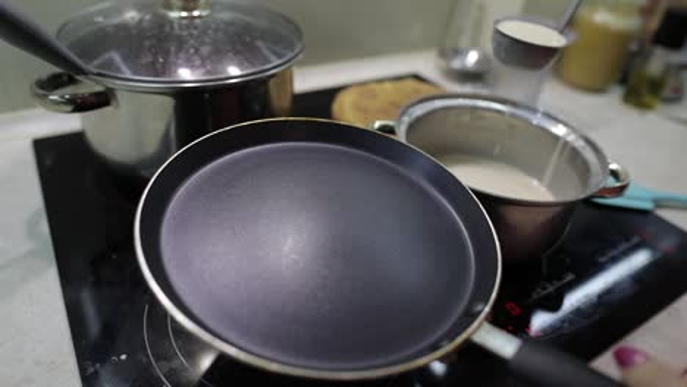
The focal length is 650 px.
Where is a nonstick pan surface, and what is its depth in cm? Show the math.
Location: (317, 248)
Endpoints: (138, 216), (496, 280)
Apparent size = sqrt((496 - 138)**2 + (280 - 216)**2) = 364 px
Actual size ~ 24.2 cm
Distance from the camera = focal length * actual size / apparent size = 650 * 24.2 / 364 = 43.2 cm
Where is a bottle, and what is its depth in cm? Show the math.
Location: (648, 78)
Endpoints: (636, 106), (659, 46)
Apparent size = sqrt((659 - 636)**2 + (106 - 46)**2) = 64 px
Actual size ~ 8.1 cm
Distance from the camera = focal length * actual size / apparent size = 650 * 8.1 / 64 = 82.3 cm
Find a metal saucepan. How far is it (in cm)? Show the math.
Location: (521, 153)
Endpoints: (413, 103), (621, 194)
Apparent size = sqrt((621 - 413)**2 + (194 - 103)**2) = 227 px
Actual size ~ 20.2 cm
Distance from the camera = focal length * actual size / apparent size = 650 * 20.2 / 227 = 57.8 cm
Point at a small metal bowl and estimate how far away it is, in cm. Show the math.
Location: (523, 47)
Endpoints: (492, 41), (565, 46)
Apparent size = sqrt((565 - 492)**2 + (46 - 41)**2) = 73 px
Actual size ~ 7.3 cm
Distance from the camera = focal length * actual size / apparent size = 650 * 7.3 / 73 = 65.0 cm
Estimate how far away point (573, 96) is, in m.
0.836
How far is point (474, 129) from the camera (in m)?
0.604
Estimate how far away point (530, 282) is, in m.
0.522
